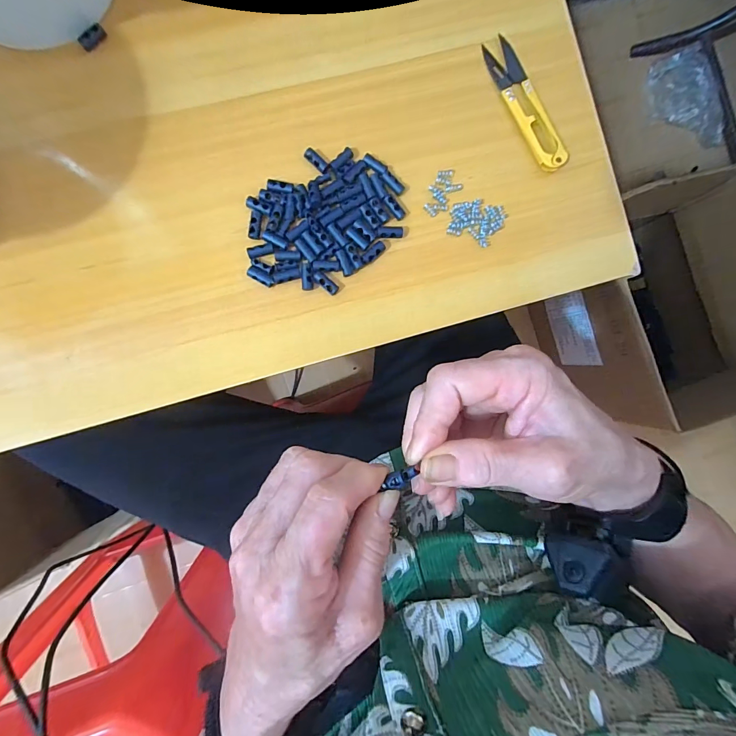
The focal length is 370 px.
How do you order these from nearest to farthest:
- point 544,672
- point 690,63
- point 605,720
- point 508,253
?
point 605,720 → point 544,672 → point 508,253 → point 690,63

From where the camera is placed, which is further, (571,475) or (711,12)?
(711,12)

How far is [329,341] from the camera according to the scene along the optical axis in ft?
0.871

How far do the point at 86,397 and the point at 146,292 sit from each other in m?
0.081

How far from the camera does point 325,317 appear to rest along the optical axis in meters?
0.265

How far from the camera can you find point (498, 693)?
0.188 metres

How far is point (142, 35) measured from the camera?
10.16 inches

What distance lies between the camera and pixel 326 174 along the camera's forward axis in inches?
10.25

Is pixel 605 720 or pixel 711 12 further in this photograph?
pixel 711 12

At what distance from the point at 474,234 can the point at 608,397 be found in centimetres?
52.7

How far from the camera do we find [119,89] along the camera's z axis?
258 mm

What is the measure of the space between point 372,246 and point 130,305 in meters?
0.173

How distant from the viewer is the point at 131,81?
0.259m

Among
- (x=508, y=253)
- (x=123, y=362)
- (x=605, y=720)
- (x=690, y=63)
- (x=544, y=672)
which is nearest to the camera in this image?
(x=605, y=720)

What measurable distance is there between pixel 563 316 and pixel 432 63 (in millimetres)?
531

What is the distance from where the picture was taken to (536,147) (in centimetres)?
27.4

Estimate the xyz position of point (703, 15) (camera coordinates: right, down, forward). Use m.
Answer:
(0.778, -0.817, 0.856)

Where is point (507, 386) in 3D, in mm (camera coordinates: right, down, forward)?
(65, 9, 172)

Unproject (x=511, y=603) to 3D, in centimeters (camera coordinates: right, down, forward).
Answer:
(9.1, 15.0, 23.5)

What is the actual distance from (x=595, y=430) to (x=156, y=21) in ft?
1.254

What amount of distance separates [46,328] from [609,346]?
70.6 cm

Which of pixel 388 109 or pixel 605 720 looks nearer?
pixel 605 720

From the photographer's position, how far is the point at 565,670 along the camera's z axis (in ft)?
0.592
